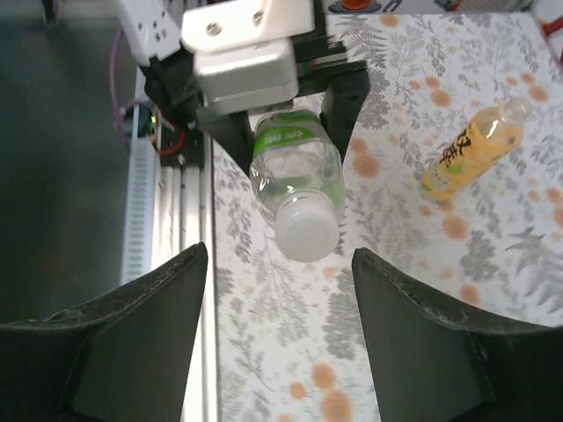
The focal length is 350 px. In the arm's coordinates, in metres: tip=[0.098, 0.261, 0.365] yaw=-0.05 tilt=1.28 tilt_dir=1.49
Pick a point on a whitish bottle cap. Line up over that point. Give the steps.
Whitish bottle cap: at (308, 235)
Where the gripper would land: (258, 327)
Gap right in the picture: about 0.015 m
Gap up in the picture: about 0.015 m
Picture right, in the arm's axes = (cos(yaw), sin(yaw)) = (cos(-0.05), sin(-0.05)) = (0.999, -0.050)
Picture up, in the arm's axes = (-sin(yaw), cos(yaw)) = (0.050, 0.999)
Move = gap right * picture right + gap up * picture up = 0.015 * (0.999, -0.050) + 0.015 * (0.050, 0.999) = (0.016, 0.014) m
Goal = tip + move = (0.098, 0.261) + (0.016, 0.014) = (0.114, 0.275) m
Length of the move = sqrt(0.016^2 + 0.014^2) = 0.021 m
Lined up already (within 0.02 m)? 0.021 >= 0.02, so no
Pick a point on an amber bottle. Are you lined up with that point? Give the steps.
Amber bottle: at (471, 145)
Where the gripper would land: (258, 327)
Gap right in the picture: about 0.256 m
Gap up in the picture: about 0.207 m
Picture right, in the arm's axes = (cos(yaw), sin(yaw)) = (cos(-0.05), sin(-0.05)) = (0.999, -0.050)
Picture up, in the arm's axes = (-sin(yaw), cos(yaw)) = (0.050, 0.999)
Move = gap right * picture right + gap up * picture up = 0.256 * (0.999, -0.050) + 0.207 * (0.050, 0.999) = (0.266, 0.194) m
Goal = tip + move = (0.098, 0.261) + (0.266, 0.194) = (0.364, 0.455) m
Length of the move = sqrt(0.266^2 + 0.194^2) = 0.329 m
Lined up (within 0.02 m)? 0.329 >= 0.02, so no
